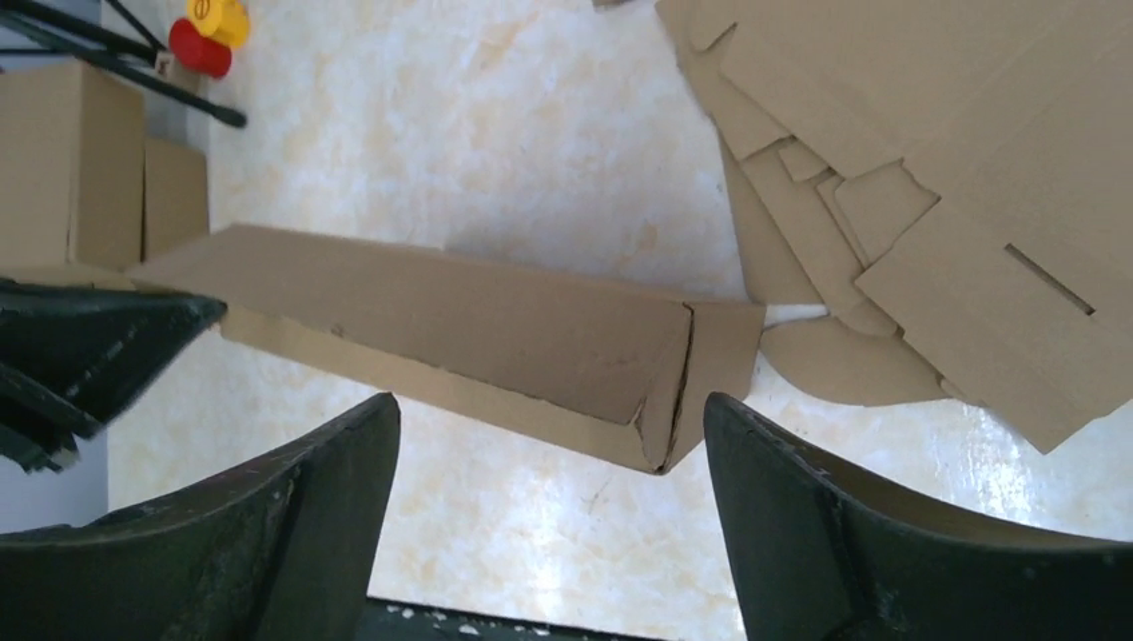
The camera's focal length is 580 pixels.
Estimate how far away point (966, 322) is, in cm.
30.7
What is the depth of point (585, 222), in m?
0.425
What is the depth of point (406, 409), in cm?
48.9
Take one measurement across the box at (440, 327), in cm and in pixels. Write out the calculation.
Real span ≈ 7.3 cm
Edges: (428, 402), (452, 255)
Span in the image = √((452 − 428)² + (402 − 255)²) = 149 px
